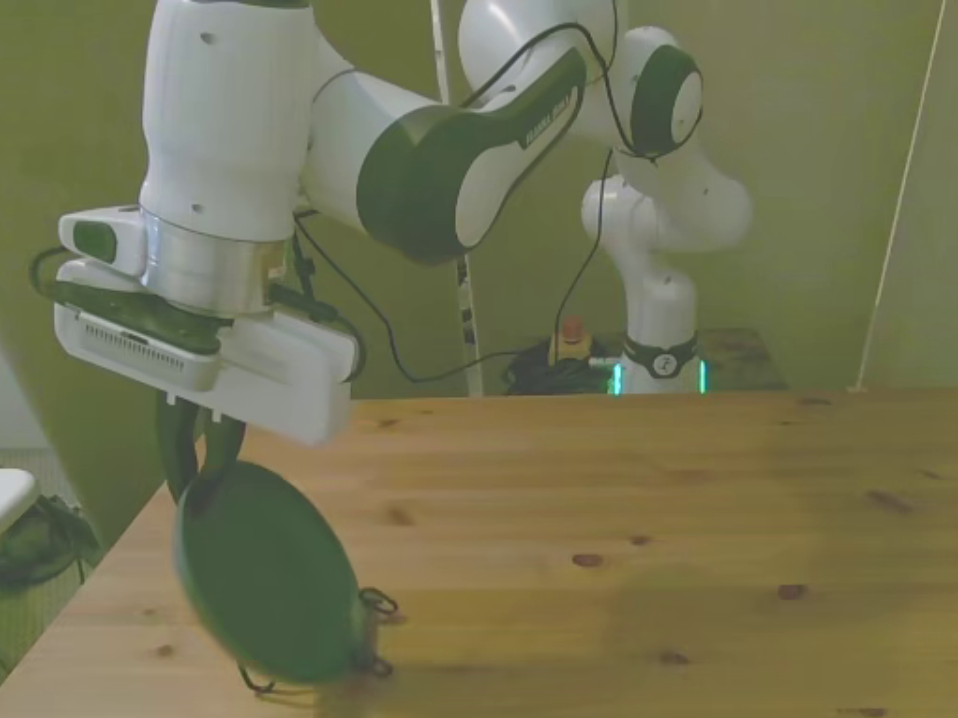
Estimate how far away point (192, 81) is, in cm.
37.6
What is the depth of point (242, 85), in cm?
38.1
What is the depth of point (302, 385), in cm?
46.6
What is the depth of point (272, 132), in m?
0.401
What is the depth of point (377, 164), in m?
0.432
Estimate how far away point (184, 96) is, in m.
0.379
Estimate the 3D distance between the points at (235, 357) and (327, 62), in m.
0.191
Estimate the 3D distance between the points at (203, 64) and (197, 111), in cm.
2.3
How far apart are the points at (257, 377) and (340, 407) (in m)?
0.054
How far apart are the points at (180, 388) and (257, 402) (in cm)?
5.7
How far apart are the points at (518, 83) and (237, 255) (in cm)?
23.1
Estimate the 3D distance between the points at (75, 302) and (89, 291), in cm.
1.4
